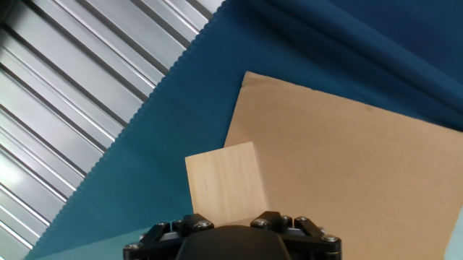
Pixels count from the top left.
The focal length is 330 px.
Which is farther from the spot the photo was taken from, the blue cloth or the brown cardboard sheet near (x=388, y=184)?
The brown cardboard sheet.
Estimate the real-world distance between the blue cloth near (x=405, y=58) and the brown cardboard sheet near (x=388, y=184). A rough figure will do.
Straight line: 14 centimetres.
